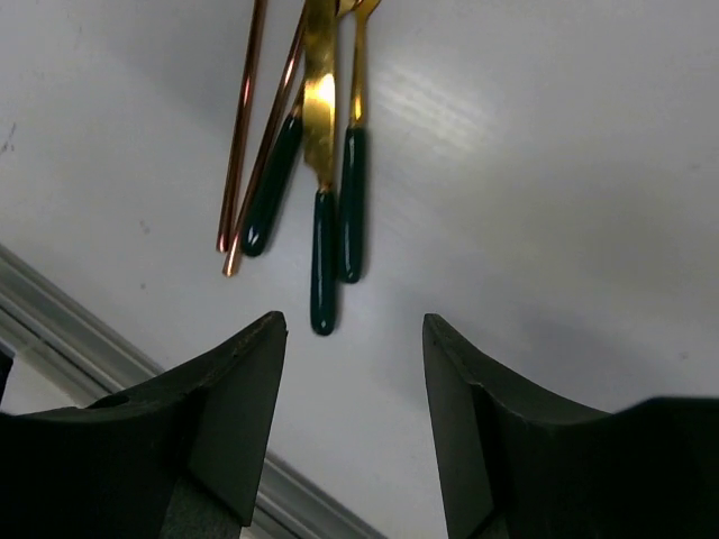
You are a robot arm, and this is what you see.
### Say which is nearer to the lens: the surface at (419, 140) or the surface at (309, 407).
The surface at (419, 140)

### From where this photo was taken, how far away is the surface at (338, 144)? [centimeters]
22.8 cm

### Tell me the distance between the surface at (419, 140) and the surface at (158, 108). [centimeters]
15.7 cm

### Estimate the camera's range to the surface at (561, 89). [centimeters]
19.4 cm

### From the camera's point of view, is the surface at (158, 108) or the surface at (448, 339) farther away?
The surface at (158, 108)

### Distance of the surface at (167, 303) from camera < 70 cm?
Yes

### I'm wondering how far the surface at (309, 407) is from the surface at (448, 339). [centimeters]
17.6 cm

